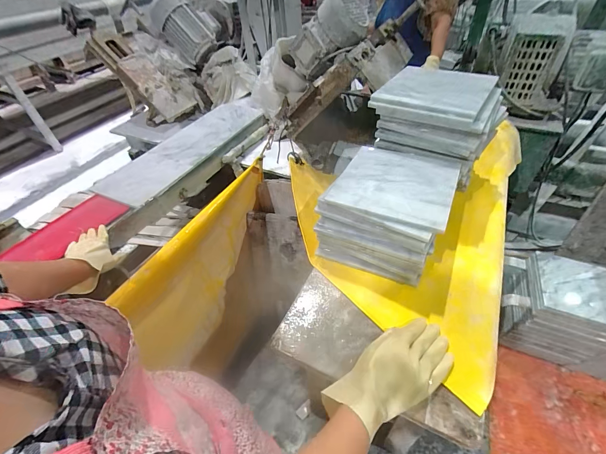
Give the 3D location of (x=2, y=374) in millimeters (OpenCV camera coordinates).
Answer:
(-179, 88, 174)

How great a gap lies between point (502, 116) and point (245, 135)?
74.6 cm

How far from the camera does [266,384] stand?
116.7 cm

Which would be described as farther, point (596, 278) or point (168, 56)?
point (168, 56)

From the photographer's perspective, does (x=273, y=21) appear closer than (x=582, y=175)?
No

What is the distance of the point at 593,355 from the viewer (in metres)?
0.817

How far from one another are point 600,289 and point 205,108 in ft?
4.808

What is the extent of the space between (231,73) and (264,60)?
0.475 feet

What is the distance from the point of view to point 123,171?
0.859 metres

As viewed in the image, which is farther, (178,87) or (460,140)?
(178,87)

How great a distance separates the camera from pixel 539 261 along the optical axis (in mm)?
873

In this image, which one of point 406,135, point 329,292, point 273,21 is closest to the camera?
point 329,292

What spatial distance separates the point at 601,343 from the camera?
781 mm

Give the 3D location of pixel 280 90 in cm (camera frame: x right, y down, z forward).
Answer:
(-8.1, -49.5, 106.0)

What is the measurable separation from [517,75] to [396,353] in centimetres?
98.5

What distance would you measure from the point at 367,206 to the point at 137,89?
1.035 m

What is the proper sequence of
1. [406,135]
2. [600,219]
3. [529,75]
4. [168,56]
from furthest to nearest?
1. [600,219]
2. [168,56]
3. [529,75]
4. [406,135]

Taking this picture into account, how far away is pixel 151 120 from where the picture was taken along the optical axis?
1.176m

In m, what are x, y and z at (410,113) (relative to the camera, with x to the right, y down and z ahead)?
(0.215, -0.227, 0.583)

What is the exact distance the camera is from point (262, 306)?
1.169 meters

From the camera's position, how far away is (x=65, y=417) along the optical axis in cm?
17.7

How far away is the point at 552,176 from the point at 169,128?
162.5cm

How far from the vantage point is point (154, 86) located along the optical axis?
43.03 inches
